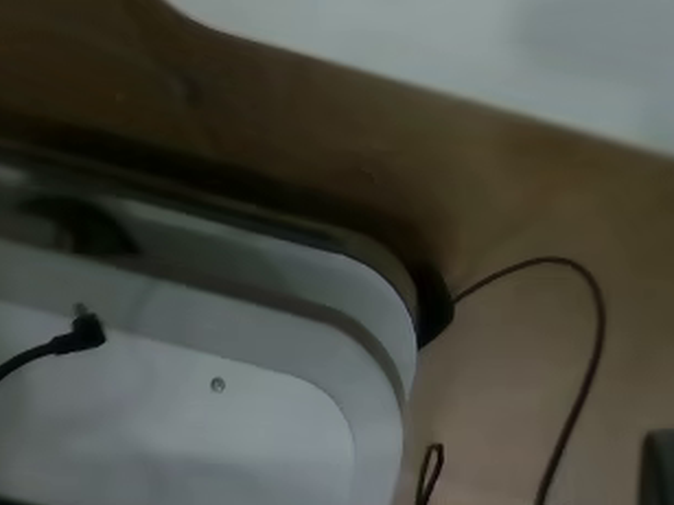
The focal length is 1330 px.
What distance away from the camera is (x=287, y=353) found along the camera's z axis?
0.76m

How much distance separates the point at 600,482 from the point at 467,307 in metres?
0.23

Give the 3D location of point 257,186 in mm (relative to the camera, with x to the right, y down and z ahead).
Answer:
(-82, -67, 1366)

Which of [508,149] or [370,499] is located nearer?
[370,499]

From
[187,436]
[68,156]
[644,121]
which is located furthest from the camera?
[68,156]

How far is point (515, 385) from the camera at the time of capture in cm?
138.5

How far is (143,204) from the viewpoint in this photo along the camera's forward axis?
98.9 cm

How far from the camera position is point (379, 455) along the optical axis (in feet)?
2.54

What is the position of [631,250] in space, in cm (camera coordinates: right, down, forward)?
(29.7, -0.2, 134.0)

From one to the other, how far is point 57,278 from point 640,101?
1.425 feet

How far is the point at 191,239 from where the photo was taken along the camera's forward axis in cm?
94.2

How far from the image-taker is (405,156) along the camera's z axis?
4.398 ft

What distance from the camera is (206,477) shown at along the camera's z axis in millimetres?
766

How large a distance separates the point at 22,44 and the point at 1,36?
0.078 ft

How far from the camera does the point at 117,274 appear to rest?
774mm

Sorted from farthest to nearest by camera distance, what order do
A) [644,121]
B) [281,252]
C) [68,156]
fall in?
[68,156]
[281,252]
[644,121]

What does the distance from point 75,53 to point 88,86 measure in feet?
0.12

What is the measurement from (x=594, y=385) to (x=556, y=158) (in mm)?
241

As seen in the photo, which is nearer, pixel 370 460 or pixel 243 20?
pixel 243 20

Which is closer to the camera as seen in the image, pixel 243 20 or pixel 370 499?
pixel 243 20

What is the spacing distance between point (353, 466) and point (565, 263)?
0.64 metres

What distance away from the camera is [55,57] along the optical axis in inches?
53.55

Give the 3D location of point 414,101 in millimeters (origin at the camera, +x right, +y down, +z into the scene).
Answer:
(78, -152, 1325)
